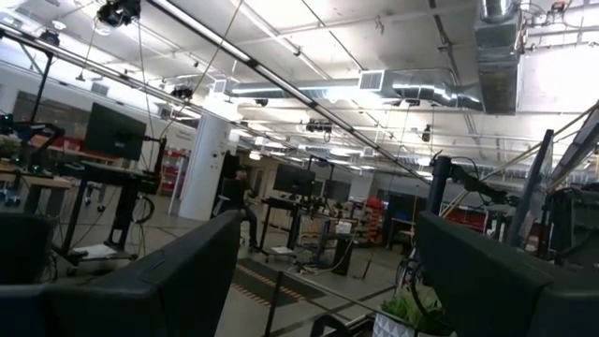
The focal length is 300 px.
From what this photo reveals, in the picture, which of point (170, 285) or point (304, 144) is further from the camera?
point (304, 144)

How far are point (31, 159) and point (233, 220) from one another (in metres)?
2.31

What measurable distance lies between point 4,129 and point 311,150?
129.31 inches

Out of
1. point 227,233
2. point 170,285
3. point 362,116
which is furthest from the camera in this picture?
point 362,116

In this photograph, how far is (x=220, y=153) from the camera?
12.834 feet

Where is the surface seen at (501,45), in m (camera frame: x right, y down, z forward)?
(1.321, -0.831, 1.992)

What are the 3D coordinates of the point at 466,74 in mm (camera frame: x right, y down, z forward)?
(1600, -936, 2931)

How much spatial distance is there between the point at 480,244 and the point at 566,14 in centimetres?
277.8

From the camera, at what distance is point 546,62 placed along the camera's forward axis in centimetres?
247.7

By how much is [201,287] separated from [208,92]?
14.649 feet

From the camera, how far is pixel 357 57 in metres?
3.08

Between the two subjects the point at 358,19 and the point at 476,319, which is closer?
the point at 476,319

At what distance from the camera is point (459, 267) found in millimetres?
82

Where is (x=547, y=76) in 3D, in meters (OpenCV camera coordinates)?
(2.156, -0.827, 2.631)

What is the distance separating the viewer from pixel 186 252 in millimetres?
72

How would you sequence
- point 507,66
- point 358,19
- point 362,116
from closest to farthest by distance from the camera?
point 507,66, point 358,19, point 362,116

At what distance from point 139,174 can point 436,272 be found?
232.6cm

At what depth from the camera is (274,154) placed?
4488 mm

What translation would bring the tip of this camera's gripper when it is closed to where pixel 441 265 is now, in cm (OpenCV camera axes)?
(3.1, 0.9, -2.0)

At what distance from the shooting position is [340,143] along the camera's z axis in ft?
14.51

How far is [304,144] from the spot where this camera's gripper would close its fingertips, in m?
4.46

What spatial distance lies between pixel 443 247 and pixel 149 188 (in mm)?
2379

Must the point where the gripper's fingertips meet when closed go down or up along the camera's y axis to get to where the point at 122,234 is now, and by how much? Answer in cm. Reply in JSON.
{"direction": "down", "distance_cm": 46.2}

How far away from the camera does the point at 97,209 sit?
3.08 meters

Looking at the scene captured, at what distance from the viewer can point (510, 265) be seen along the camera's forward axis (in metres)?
0.07

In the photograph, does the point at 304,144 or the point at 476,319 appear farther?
the point at 304,144

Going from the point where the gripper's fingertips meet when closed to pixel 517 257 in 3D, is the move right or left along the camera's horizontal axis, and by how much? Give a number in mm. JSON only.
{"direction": "right", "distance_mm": 40}
